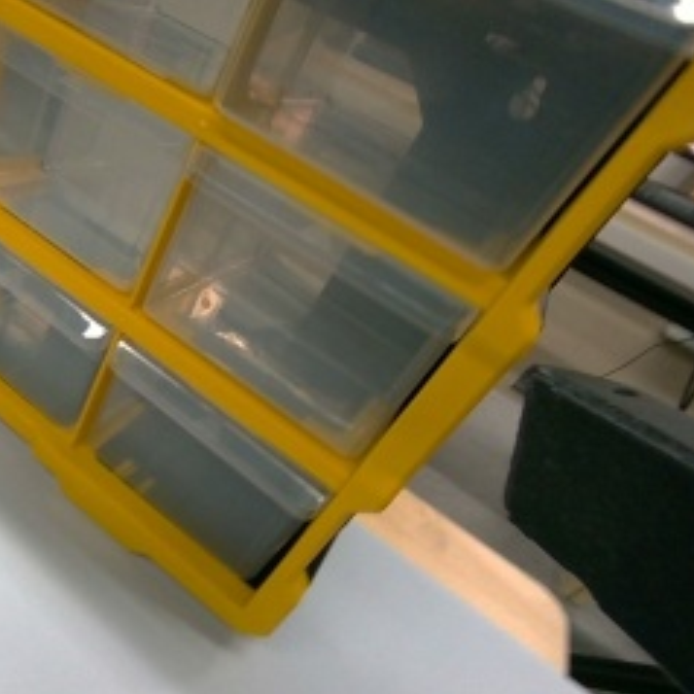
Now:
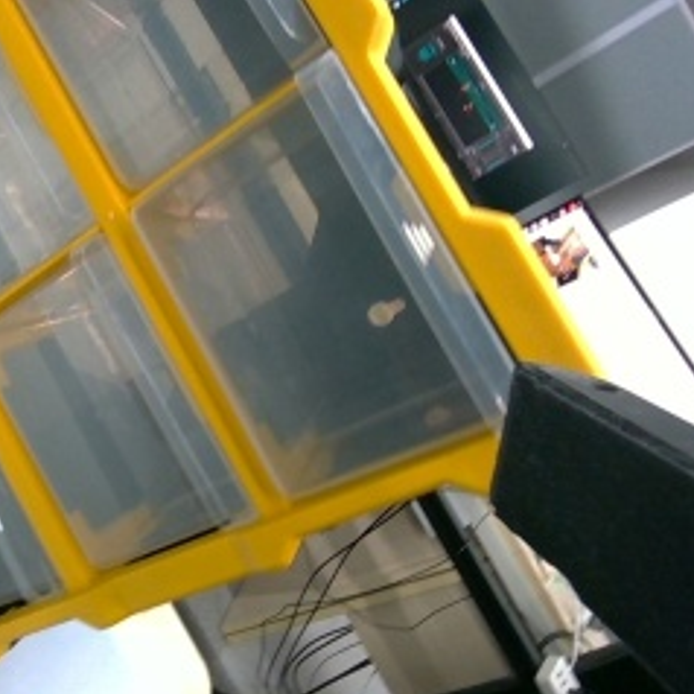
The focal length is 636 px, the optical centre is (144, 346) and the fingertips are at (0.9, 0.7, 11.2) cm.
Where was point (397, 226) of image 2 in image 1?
out of view
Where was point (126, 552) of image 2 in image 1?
[373, 425]
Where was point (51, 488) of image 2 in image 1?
[287, 413]
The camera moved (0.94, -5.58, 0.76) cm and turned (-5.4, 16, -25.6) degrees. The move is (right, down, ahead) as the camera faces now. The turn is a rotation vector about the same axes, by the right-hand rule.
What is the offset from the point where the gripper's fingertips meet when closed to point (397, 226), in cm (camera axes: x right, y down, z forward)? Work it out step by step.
In image 1: out of view, so can't triangulate
Depth ≈ 17.9 cm
Right of the camera = (x − centre x) × depth ÷ focal length = (397 − 144) × 17.9 ÷ 636 = 7.1 cm
Down from the camera = (y − centre y) × depth ÷ focal length = (226 − 346) × 17.9 ÷ 636 = -3.4 cm
Offset = (right, down, depth) − fingertips = (7.1, -3.4, 17.9) − (0.9, 0.7, 11.2) = (6.2, -4.1, 6.7) cm
If I closed now, would that point be between the fingertips? no
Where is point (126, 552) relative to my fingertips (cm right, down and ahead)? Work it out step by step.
In image 1: (373, 425)
Lens distortion: small
Without the rotation = (373, 425) rotated by (5.4, -16, 25.6) degrees = (151, 411)
Shift in y = 411 − 552 = -141 px
Pixels from centre = 411 − 346 = 65 px
Depth = (focal length × move down − pixels from centre × move ahead) ÷ shift = (636 × (-5.58) − 65 × 0.76) ÷ (-141) = (-3548.88 − 49.4) ÷ (-141) = -3598.28 ÷ (-141) = 25.5 cm
Right of the camera = (x − centre x) × depth ÷ focal length = (126 − 144) × 25.5 ÷ 636 = -0.7 cm
Down from the camera = (y − centre y) × depth ÷ focal length = (552 − 346) × 25.5 ÷ 636 = 8.3 cm
Offset = (right, down, depth) − fingertips = (-0.7, 8.3, 25.5) − (0.9, 0.7, 11.2) = (-1.6, 7.6, 14.3) cm
If I closed now, would that point be between the fingertips? no
